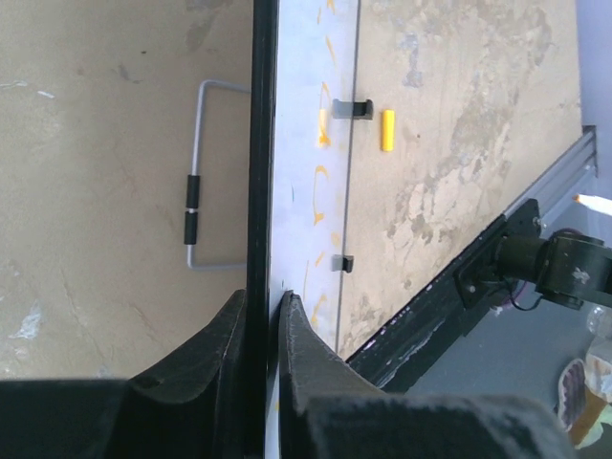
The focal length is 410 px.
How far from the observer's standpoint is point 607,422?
119.7 centimetres

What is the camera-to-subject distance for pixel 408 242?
50.3 cm

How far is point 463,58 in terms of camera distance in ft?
1.616

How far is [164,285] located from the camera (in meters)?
0.335

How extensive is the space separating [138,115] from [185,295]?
15.0 centimetres

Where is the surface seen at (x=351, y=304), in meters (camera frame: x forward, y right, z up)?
(0.467, 0.051, -0.085)

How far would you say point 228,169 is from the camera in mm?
347

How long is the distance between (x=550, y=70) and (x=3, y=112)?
66.9cm

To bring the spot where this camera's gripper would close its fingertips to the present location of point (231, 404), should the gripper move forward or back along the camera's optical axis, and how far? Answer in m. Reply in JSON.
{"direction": "back", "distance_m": 0.064}

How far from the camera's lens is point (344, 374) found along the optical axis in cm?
8.0

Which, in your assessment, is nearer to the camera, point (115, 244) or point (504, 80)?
point (115, 244)

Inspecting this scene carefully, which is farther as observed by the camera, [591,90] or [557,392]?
[557,392]

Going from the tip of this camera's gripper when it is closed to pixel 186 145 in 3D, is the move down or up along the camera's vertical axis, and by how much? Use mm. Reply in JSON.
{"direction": "up", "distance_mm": 92}

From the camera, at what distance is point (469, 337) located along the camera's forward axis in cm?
61.5

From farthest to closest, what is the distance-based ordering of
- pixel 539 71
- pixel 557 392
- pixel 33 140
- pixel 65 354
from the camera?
pixel 557 392, pixel 539 71, pixel 65 354, pixel 33 140

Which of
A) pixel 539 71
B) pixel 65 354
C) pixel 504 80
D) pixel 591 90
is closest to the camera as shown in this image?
pixel 65 354

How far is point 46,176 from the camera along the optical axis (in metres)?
0.270

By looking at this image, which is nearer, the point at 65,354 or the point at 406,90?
the point at 65,354

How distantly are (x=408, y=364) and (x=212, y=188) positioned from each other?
1.182 ft

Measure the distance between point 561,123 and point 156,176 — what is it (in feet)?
2.078

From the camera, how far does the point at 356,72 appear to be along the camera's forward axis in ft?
1.327

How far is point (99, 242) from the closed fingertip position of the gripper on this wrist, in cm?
20.6

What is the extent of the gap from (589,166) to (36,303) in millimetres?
834

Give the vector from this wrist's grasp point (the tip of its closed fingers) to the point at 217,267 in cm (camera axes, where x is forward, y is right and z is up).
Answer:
(21.1, -6.4, -0.8)

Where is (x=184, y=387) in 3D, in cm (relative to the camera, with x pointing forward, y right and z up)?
(6.7, -2.0, -2.6)

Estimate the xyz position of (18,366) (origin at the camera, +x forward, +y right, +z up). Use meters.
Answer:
(0.283, -0.207, -0.099)

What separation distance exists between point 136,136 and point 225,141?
0.235 ft
